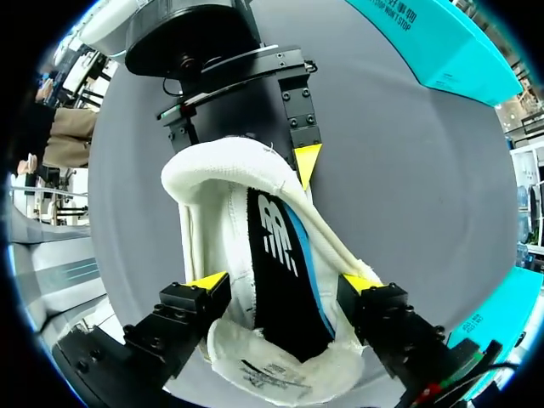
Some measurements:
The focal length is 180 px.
camera depth of the black insole near (x=280, y=263): 11.9 cm
camera depth of the spot at (x=220, y=232): 11.8 cm
camera depth of the spot at (x=349, y=204): 16.5 cm
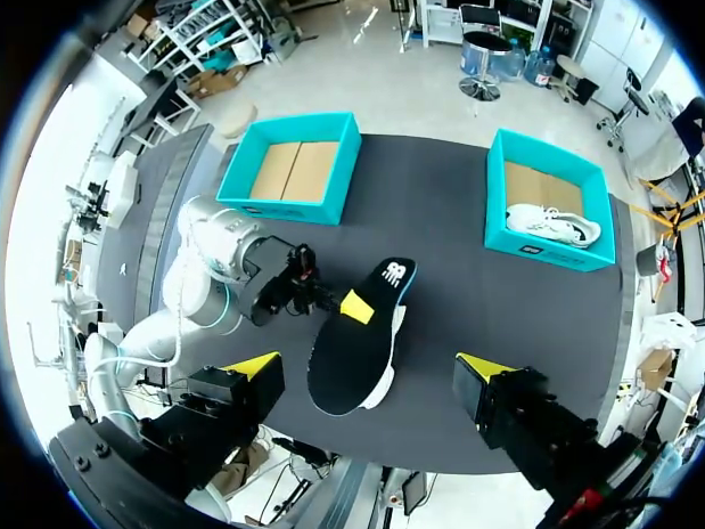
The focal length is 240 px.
camera depth of the spot at (x=345, y=160): 60.2 cm
camera depth of the insole near (x=346, y=372): 23.7 cm
camera depth of the spot at (x=562, y=187): 50.6 cm
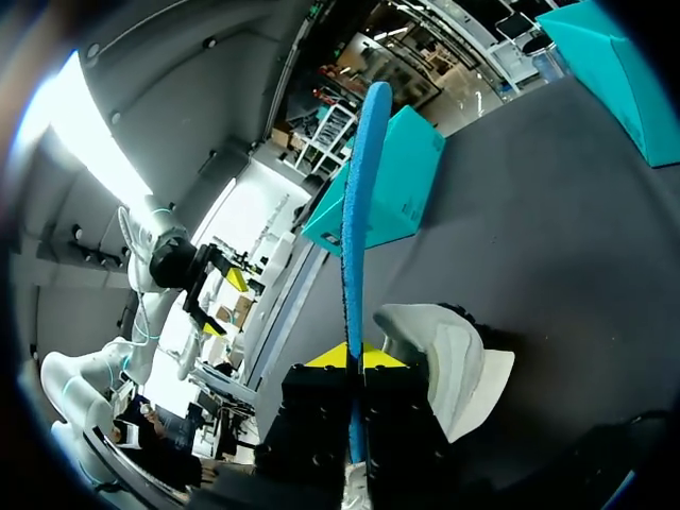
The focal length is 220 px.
camera depth of the shoe near (x=452, y=362): 11.6 cm
camera depth of the spot at (x=429, y=296): 28.4 cm
camera depth of the spot at (x=180, y=160): 275.4 cm
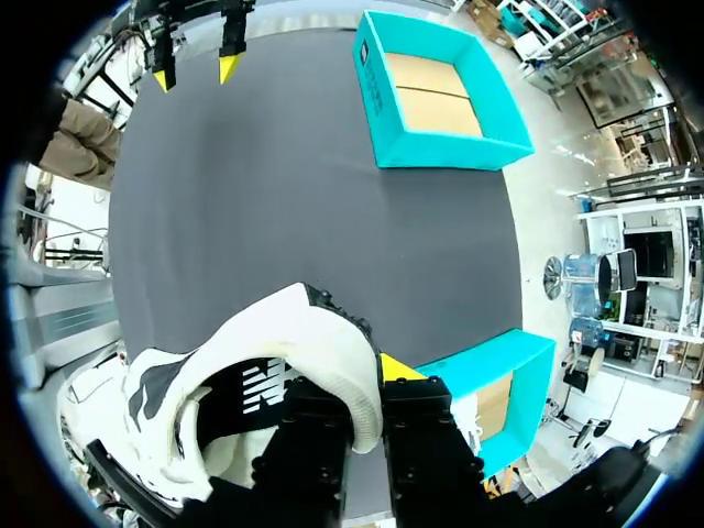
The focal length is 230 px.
camera depth of the spot at (x=537, y=226): 153.6 cm
camera depth of the spot at (x=485, y=229): 45.7 cm
camera depth of the spot at (x=333, y=73): 37.1 cm
